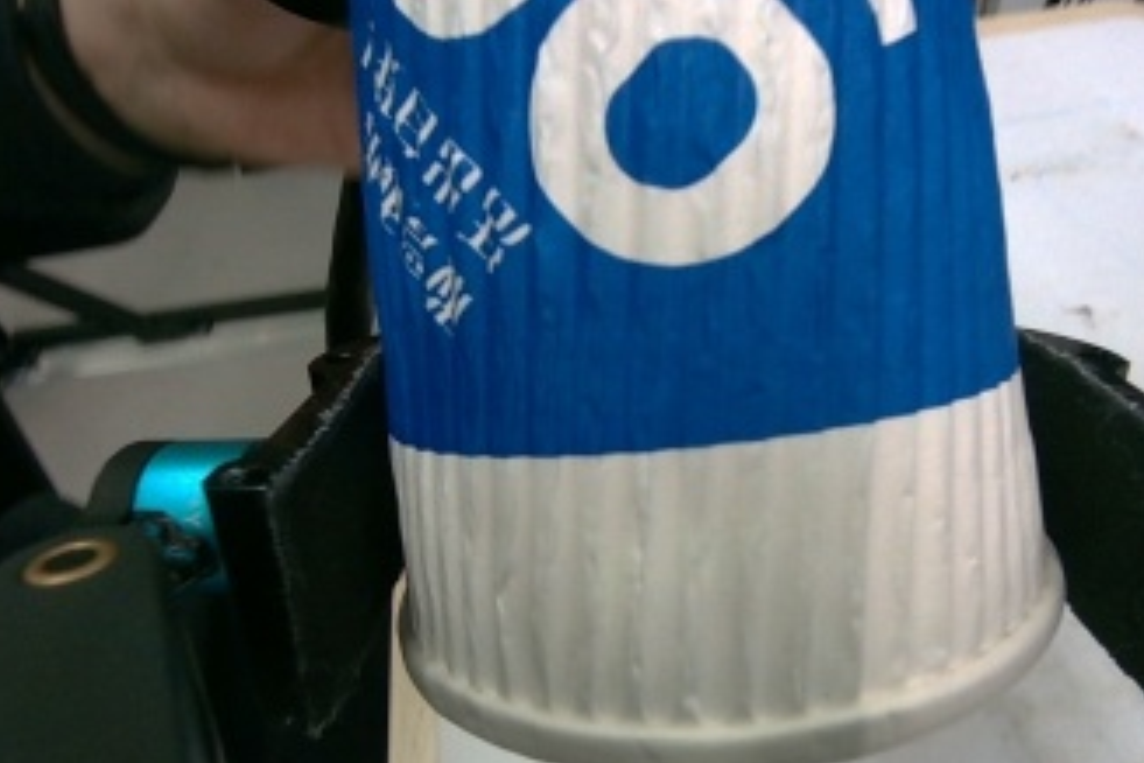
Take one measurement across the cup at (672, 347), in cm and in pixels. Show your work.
True size ≈ 6.3 cm
Endpoints: (387, 378), (1010, 312)
Apparent size = sqrt((1010 - 387)^2 + (378 - 312)^2) = 626 px
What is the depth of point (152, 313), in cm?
153.8
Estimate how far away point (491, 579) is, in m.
0.07
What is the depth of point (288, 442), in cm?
7.7
